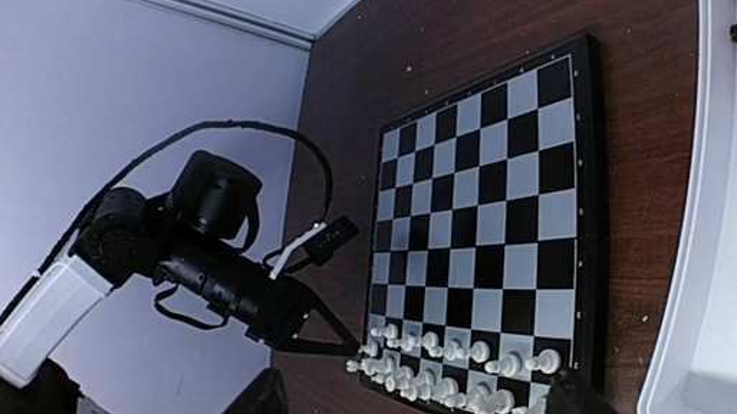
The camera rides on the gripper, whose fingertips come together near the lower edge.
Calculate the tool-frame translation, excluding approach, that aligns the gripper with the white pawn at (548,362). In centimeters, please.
8.4 to the right and 15.2 down
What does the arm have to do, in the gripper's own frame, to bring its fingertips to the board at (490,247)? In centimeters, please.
5.7 to the right, 13.0 down and 22.7 forward
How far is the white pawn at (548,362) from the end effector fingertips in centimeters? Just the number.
21.8
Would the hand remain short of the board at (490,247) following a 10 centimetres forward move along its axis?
yes
